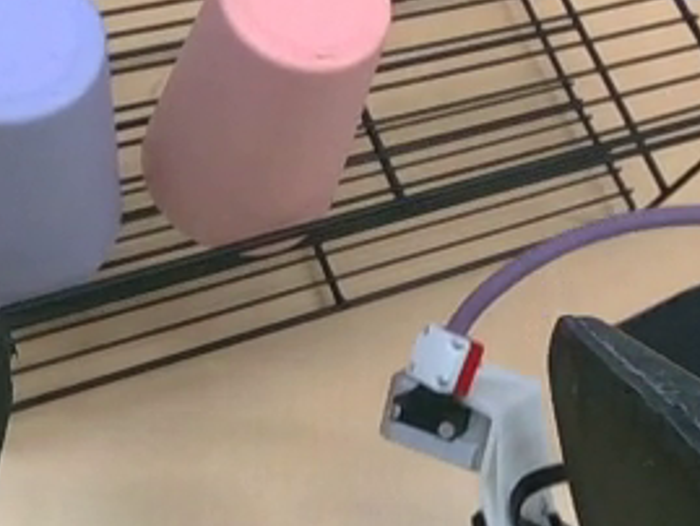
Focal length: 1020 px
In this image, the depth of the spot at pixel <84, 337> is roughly 54.1 cm.
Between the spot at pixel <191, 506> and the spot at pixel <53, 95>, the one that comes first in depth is the spot at pixel <53, 95>.
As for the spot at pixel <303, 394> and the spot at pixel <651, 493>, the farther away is the spot at pixel <303, 394>.
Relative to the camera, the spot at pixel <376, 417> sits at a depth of 57.0 cm.
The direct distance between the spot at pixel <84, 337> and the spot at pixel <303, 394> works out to 12.2 cm.
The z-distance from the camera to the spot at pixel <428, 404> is 34.0 cm.
